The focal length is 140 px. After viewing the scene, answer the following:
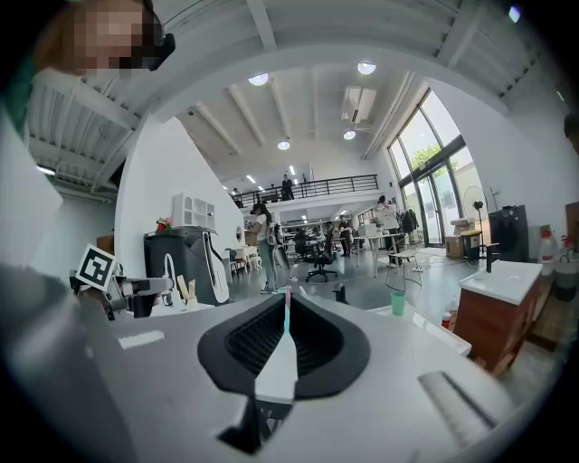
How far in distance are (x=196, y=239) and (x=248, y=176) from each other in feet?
22.270

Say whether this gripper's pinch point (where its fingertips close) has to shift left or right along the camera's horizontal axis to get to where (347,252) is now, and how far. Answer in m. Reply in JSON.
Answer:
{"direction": "right", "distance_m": 2.093}

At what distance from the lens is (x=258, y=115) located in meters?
4.574

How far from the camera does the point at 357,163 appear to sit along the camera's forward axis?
5.709 m

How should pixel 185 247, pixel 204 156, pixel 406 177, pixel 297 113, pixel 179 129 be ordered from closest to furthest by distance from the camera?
1. pixel 185 247
2. pixel 179 129
3. pixel 406 177
4. pixel 297 113
5. pixel 204 156

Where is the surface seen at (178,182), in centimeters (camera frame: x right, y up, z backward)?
(-209.5, 85.7, -217.3)

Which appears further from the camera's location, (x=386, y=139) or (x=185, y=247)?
(x=386, y=139)

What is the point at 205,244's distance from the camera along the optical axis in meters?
1.198

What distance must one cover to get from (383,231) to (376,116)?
190.05 inches

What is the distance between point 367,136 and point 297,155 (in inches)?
136.81

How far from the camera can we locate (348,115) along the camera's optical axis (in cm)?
352.2

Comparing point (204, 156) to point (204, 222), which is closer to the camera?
point (204, 222)

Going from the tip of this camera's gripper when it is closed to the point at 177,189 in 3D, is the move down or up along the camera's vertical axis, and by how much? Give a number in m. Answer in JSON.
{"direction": "up", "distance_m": 0.759}

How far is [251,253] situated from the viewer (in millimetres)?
4246

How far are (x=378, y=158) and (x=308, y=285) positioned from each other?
20.092ft

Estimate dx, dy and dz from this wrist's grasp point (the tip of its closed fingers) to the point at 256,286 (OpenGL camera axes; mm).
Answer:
(-580, -1114, -2386)

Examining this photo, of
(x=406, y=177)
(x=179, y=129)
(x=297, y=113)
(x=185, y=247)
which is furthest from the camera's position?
(x=297, y=113)

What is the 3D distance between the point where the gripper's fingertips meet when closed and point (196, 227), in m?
1.409

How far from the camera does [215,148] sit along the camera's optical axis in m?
5.650

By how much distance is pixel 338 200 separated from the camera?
5512 mm

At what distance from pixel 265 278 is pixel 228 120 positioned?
6.021m

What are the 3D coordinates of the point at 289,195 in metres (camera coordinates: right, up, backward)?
(0.112, 1.438, -6.300)

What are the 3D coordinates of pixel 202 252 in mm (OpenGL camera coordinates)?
(-781, -245, -1133)

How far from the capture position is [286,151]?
6.249 meters

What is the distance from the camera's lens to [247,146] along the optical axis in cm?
618.8

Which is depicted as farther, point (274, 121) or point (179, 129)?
point (274, 121)

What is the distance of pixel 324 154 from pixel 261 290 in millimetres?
6339
